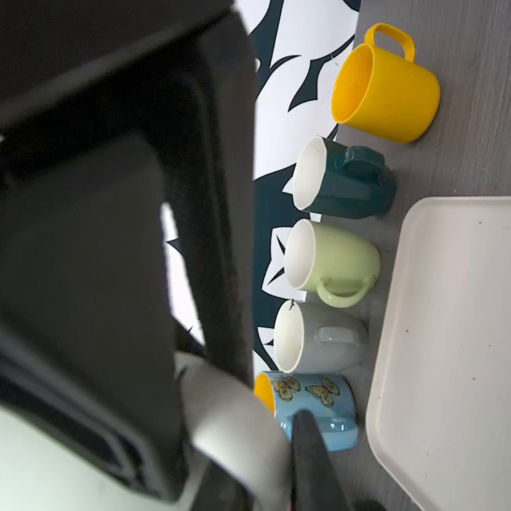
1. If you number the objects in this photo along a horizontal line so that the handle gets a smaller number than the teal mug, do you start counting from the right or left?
left
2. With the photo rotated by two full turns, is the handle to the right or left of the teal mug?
left
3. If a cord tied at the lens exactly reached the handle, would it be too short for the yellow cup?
yes
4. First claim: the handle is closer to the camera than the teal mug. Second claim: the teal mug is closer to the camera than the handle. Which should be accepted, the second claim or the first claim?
the first claim
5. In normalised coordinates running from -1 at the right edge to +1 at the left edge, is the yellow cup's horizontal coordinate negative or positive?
negative
